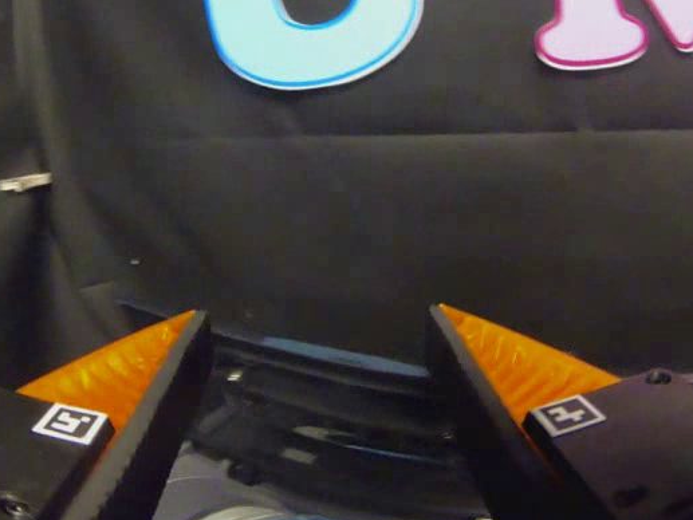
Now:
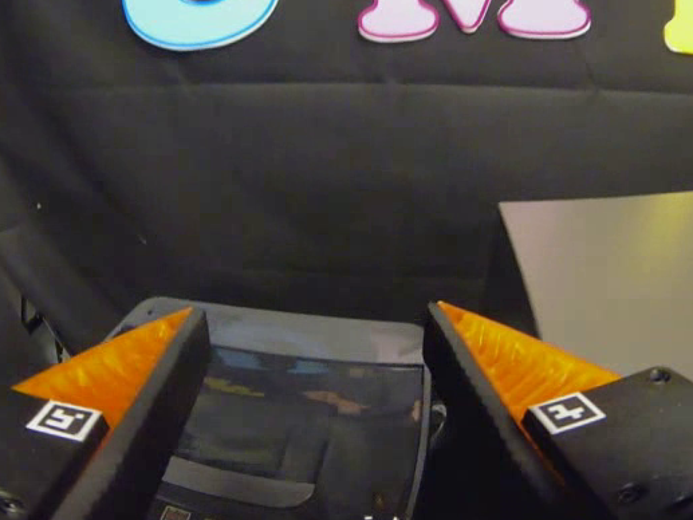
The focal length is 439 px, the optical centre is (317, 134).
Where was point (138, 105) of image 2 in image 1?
[241, 160]
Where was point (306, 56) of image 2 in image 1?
[461, 96]
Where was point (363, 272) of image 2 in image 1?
hidden
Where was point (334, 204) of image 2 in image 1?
[498, 296]
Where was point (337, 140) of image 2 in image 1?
[508, 212]
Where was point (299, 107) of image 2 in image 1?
[457, 167]
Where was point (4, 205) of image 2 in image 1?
[94, 261]
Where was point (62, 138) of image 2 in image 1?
[154, 195]
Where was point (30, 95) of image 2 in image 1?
[116, 143]
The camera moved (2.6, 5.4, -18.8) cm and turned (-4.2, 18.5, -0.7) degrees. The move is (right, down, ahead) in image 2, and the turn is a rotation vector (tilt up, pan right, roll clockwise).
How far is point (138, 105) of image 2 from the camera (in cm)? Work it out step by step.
Same point in image 1: (241, 160)
Lens distortion: too large to triangulate
Estimated depth: about 70.9 cm
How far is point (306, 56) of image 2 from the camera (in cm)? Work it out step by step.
Same point in image 1: (461, 96)
Lens distortion: too large to triangulate
Estimated depth: about 64.7 cm
